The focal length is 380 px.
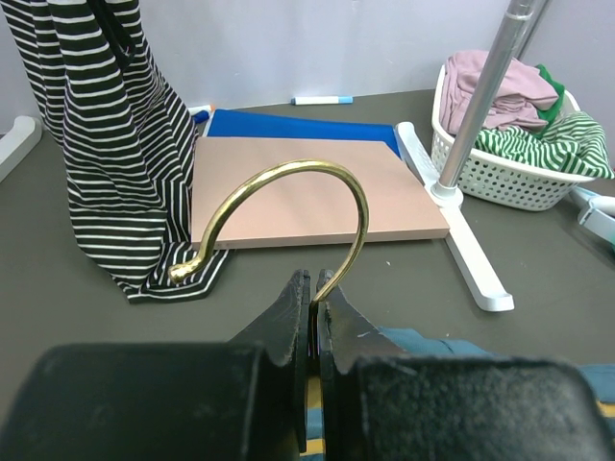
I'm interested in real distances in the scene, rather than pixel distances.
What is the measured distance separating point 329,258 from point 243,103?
1.230 ft

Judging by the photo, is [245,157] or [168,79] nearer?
[245,157]

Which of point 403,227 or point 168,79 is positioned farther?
point 168,79

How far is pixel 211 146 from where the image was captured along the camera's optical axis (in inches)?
21.47

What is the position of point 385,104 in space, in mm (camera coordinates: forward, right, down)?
(754, 148, -256)

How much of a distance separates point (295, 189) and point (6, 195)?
361 mm

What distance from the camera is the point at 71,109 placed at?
0.907 feet

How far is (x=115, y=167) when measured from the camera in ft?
1.030

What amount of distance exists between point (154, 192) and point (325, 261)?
0.674ft

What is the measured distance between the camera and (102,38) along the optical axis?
24.2 centimetres

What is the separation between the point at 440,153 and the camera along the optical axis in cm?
55.3

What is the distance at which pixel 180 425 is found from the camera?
1.17 inches

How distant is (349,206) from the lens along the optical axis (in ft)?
1.533

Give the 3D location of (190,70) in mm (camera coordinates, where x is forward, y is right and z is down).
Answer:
(599, -196, -258)

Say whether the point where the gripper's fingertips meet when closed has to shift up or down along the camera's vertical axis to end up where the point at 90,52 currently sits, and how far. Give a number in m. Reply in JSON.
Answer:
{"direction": "up", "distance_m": 0.136}

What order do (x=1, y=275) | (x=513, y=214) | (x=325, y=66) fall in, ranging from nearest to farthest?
(x=1, y=275), (x=513, y=214), (x=325, y=66)

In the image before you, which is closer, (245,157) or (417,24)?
(245,157)

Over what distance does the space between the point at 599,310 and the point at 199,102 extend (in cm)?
65.2

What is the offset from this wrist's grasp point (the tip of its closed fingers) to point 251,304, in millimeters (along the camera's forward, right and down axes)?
(245, -65, 58)

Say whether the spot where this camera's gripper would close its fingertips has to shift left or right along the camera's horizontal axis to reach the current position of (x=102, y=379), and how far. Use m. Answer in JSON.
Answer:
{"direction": "left", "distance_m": 0.019}

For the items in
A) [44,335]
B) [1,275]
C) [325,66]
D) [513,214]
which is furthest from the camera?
[325,66]

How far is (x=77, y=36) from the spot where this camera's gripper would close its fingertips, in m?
0.223

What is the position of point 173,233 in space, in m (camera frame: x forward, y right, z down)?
(0.402, -0.149, 0.003)

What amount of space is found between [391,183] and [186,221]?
273 millimetres

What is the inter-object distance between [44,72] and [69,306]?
217mm

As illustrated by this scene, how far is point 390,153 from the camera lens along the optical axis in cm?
59.9

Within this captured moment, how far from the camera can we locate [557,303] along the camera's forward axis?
0.441 metres
